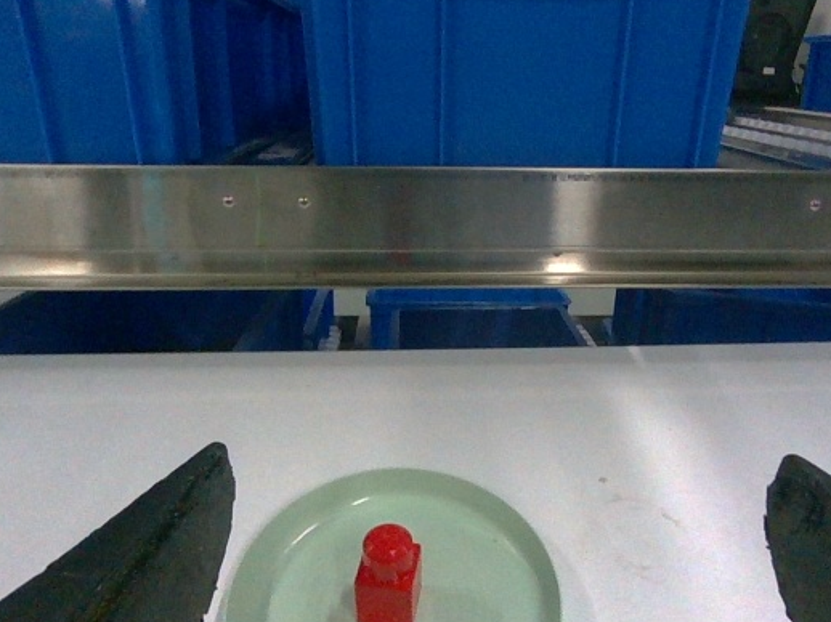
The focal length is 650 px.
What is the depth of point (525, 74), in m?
0.462
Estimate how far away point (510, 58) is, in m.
0.457
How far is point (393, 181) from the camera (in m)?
0.476
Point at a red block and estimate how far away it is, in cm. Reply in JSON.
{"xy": [387, 584], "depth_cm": 32.7}
